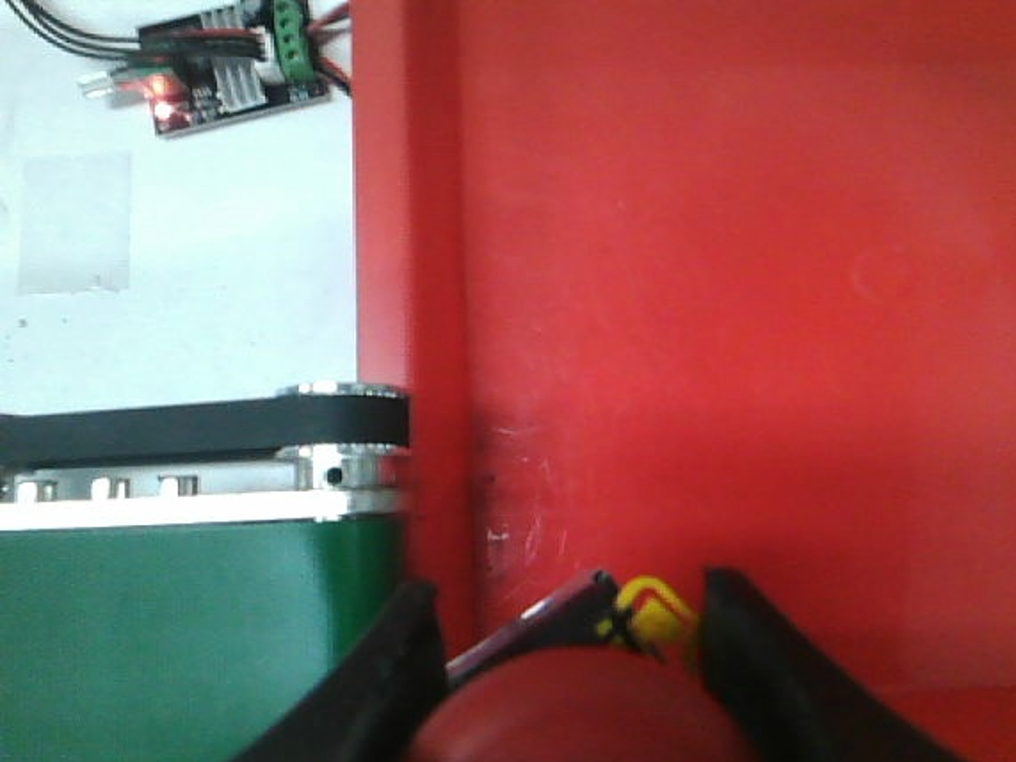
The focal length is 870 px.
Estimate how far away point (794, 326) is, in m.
0.24
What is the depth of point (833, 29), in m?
0.25
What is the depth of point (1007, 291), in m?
0.24
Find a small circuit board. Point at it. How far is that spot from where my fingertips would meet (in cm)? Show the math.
Where the fingertips would meet: at (586, 647), depth: about 11.7 cm
Small circuit board: at (196, 93), depth: about 25.1 cm
Ahead = object depth - fingertip depth = 25.1 - 11.7 = 13.4 cm
Right of the fingertips: about -10.8 cm
Down from the fingertips: about -12.1 cm
Distance = sqrt(ahead^2 + right^2 + down^2) = sqrt(13.4^2 + (-10.8)^2 + (-12.1)^2) = 21.0 cm
